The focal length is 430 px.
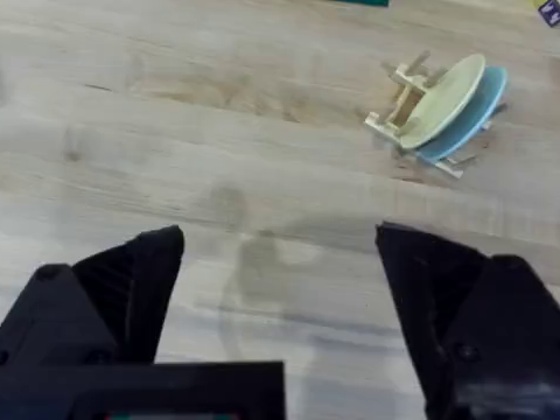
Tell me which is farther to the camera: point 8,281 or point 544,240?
point 544,240

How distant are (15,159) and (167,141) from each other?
0.559 feet

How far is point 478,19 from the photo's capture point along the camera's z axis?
0.52m

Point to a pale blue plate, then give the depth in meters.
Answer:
(478,110), 0.397 meters

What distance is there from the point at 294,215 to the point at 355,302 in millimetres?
121

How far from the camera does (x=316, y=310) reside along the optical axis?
0.48m

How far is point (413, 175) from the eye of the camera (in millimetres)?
501

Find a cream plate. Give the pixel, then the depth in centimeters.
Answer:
(445, 96), 43.3 centimeters

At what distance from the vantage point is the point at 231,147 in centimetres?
49.2

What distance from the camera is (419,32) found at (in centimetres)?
51.2

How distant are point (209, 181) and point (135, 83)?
14.3 centimetres

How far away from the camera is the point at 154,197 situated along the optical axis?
0.48 metres

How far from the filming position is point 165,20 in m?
0.50

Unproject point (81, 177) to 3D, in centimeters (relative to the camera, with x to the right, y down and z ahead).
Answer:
(-22.5, -3.6, 48.0)

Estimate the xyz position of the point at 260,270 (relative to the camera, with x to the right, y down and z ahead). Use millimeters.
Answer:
(-22, 68, 484)

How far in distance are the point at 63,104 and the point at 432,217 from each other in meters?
0.44

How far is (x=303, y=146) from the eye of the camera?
1.628 ft
